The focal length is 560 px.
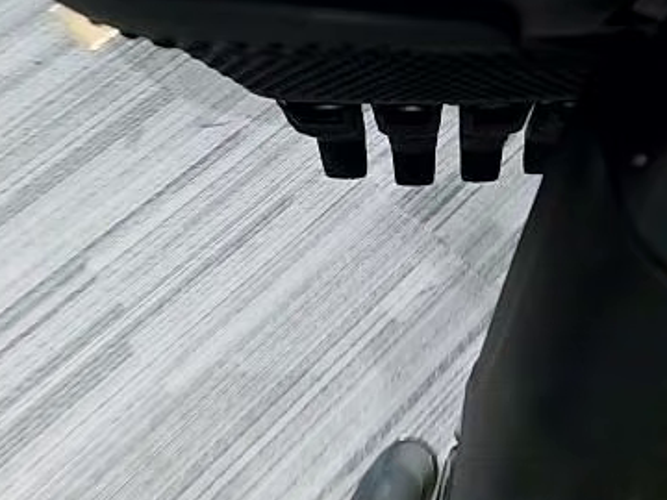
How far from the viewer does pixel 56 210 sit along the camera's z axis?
2.565 feet

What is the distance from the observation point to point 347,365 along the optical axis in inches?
24.64

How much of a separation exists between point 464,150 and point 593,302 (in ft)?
0.343

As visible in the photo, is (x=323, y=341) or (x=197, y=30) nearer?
(x=197, y=30)

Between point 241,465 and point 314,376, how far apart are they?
0.362 feet

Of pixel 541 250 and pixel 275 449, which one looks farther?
pixel 275 449

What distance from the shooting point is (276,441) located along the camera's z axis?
609 millimetres

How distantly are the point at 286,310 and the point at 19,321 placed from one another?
0.304 metres

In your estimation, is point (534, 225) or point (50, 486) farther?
point (50, 486)

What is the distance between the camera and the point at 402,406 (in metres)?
0.596

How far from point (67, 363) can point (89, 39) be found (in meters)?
0.481

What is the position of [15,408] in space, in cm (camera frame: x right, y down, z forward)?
(-33.1, 16.9, 68.4)

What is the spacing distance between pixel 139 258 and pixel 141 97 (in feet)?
0.806

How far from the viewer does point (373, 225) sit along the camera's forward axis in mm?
689

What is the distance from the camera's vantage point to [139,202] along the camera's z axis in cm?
76.4

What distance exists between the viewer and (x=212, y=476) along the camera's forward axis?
23.98 inches

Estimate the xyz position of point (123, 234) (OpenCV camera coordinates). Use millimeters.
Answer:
(-249, -19, 750)

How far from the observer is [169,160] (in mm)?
783

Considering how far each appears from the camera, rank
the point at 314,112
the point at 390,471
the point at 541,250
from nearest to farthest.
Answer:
the point at 541,250, the point at 314,112, the point at 390,471

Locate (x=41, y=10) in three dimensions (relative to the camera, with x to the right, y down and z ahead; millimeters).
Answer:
(-429, -362, 946)

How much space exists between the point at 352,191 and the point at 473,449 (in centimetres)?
64.3

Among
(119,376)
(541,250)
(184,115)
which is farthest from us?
(184,115)

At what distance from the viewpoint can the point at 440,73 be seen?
0.236 ft
